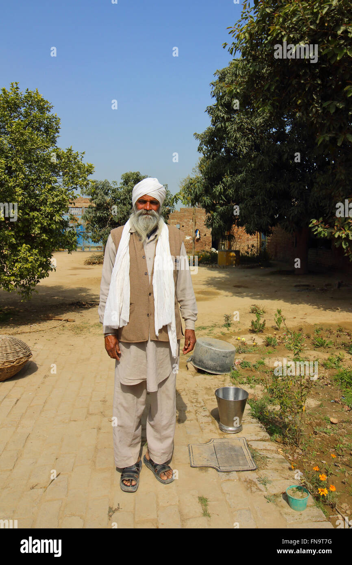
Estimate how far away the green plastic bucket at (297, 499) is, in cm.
252.5
